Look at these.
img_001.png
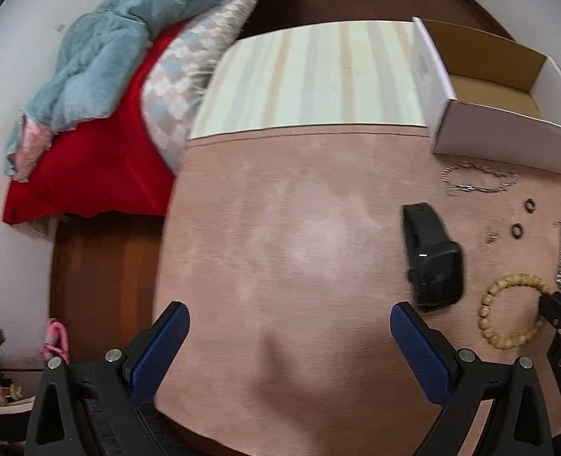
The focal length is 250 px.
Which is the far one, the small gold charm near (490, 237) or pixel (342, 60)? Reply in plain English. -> Of the two, the small gold charm near (490, 237) and pixel (342, 60), the farther is pixel (342, 60).
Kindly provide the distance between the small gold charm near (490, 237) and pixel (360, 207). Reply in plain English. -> The distance from the small gold charm near (490, 237) to pixel (360, 207) is 118 mm.
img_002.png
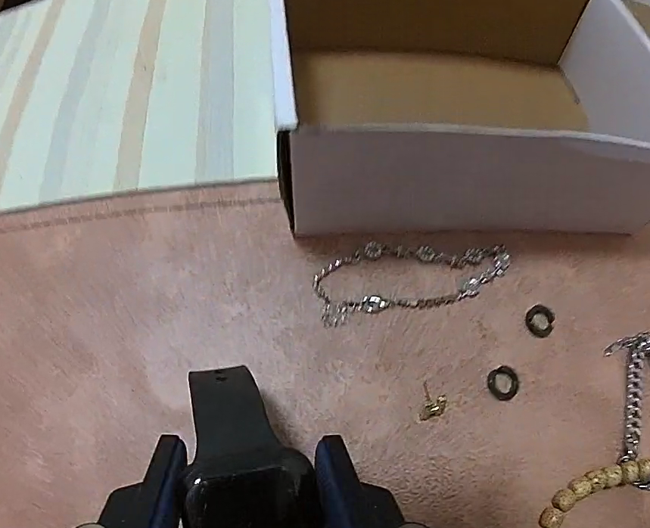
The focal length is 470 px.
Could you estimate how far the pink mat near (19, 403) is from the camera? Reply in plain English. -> The pink mat near (19, 403) has a depth from the camera of 160 mm.
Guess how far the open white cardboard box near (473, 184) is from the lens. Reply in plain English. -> From the viewpoint of this photo, the open white cardboard box near (473, 184) is 163 mm away.
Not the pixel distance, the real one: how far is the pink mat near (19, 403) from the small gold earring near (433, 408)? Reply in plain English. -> The distance from the pink mat near (19, 403) to the small gold earring near (433, 408) is 172 mm.
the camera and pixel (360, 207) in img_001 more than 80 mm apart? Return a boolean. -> true
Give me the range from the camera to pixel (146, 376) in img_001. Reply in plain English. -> The depth of pixel (146, 376) in img_001 is 64 mm.
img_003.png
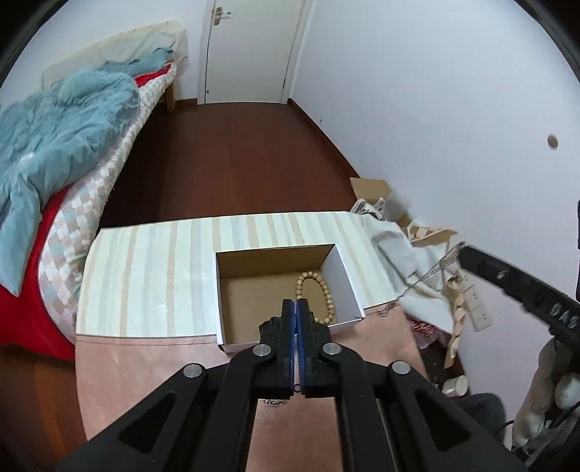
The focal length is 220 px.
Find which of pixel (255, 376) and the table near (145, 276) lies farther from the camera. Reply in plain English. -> Between the table near (145, 276) and pixel (255, 376), the one that lies farther from the camera is the table near (145, 276).
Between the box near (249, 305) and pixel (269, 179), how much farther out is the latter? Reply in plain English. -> The additional distance from the camera to pixel (269, 179), beyond the box near (249, 305), is 885 mm.
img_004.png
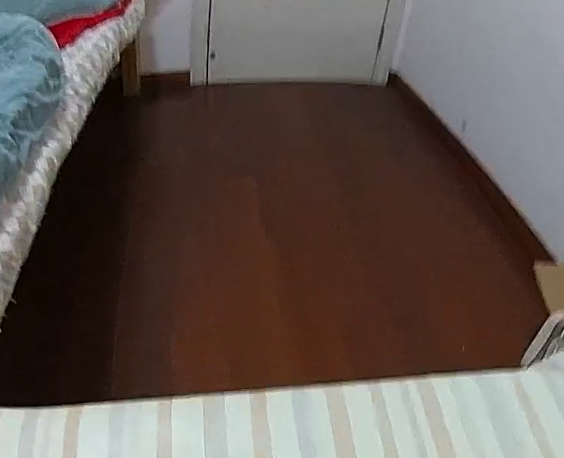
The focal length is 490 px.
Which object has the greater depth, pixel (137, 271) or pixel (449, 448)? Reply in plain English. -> Given pixel (137, 271) and pixel (449, 448), the farther one from the lens is pixel (137, 271).
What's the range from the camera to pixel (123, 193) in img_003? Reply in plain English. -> Measured from the camera, pixel (123, 193) in img_003 is 923 mm away.
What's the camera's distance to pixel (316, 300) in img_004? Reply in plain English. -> Pixel (316, 300) in img_004 is at a depth of 1114 mm.
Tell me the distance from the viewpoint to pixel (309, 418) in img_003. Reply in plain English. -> The estimated depth of pixel (309, 418) in img_003 from the camera is 235 mm.
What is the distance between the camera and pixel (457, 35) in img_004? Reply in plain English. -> Pixel (457, 35) in img_004 has a depth from the camera of 1700 mm.
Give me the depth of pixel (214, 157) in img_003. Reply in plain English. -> Looking through the camera, pixel (214, 157) in img_003 is about 1234 mm away.
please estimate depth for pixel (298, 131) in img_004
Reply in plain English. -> The camera is separated from pixel (298, 131) in img_004 by 1844 mm.
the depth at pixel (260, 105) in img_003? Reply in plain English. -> Looking through the camera, pixel (260, 105) in img_003 is about 1920 mm away.
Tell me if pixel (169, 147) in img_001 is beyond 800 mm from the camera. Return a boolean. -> false
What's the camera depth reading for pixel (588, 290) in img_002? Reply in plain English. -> Pixel (588, 290) in img_002 appears at a camera distance of 193 mm.
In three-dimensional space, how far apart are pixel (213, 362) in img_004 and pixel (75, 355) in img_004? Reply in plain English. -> The estimated distance from pixel (75, 355) in img_004 to pixel (213, 362) in img_004 is 309 mm.
